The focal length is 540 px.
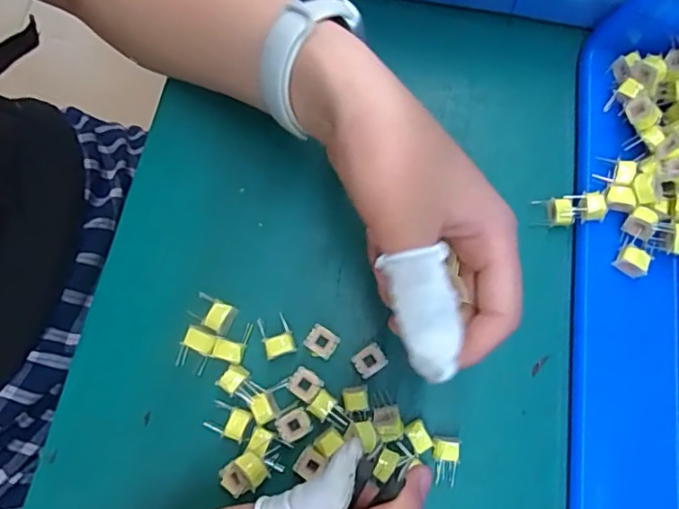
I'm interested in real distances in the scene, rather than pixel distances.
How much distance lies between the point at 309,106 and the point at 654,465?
0.859ft

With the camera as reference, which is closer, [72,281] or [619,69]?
[619,69]

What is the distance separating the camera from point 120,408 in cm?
30.8

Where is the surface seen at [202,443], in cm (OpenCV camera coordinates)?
(-7.1, 9.9, 29.5)

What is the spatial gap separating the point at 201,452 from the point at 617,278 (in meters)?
0.246

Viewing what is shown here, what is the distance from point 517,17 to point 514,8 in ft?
0.033

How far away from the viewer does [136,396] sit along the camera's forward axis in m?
0.309

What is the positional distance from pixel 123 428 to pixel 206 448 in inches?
1.88

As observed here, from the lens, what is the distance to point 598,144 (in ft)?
1.008

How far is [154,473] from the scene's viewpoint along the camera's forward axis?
0.969 feet

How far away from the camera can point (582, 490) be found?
288mm

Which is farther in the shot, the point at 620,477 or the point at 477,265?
the point at 620,477

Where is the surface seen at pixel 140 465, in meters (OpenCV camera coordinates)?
(-0.103, 0.110, 0.298)

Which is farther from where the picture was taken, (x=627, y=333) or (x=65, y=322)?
(x=65, y=322)

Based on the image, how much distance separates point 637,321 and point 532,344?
0.190 ft

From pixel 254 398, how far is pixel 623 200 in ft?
0.751

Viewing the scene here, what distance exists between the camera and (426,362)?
0.212m

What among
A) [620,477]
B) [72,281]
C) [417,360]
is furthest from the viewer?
[72,281]

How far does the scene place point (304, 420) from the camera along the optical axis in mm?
294

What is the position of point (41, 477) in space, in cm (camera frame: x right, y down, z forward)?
(-15.3, 11.6, 30.1)

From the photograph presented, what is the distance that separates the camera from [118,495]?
0.294 m

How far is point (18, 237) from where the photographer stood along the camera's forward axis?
0.393 metres

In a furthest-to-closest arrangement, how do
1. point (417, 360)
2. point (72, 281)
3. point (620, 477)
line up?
point (72, 281), point (620, 477), point (417, 360)
